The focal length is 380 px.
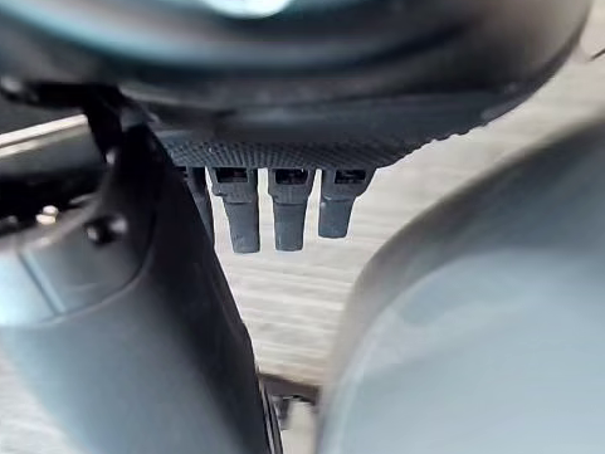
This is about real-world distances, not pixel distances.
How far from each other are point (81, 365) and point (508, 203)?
0.19 m

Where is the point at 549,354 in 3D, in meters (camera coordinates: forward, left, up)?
(0.177, -0.111, -0.058)

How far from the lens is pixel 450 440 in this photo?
0.611 feet

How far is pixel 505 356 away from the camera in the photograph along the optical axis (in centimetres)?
18.5

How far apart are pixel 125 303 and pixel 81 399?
0.052 feet

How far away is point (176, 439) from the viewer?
0.06m

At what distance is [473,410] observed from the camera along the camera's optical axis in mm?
185

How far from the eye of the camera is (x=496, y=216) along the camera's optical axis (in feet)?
0.59

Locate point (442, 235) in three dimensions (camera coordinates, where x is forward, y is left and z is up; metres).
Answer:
(0.204, -0.073, -0.005)

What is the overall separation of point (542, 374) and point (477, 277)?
2.43 inches

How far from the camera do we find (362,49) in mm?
45

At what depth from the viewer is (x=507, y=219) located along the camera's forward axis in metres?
0.17

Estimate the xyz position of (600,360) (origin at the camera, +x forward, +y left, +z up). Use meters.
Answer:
(0.168, -0.127, -0.057)

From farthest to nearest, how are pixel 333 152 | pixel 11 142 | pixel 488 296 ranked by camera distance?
1. pixel 488 296
2. pixel 333 152
3. pixel 11 142

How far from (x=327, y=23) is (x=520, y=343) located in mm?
188

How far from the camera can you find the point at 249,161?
2.88 inches

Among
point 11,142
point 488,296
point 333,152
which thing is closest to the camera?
point 11,142

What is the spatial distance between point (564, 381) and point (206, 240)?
0.18m

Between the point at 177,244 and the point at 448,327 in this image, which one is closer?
the point at 177,244

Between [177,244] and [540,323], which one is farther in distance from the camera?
[540,323]

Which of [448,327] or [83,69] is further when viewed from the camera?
[448,327]

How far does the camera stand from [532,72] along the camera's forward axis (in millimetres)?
52

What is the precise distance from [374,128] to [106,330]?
0.04 meters
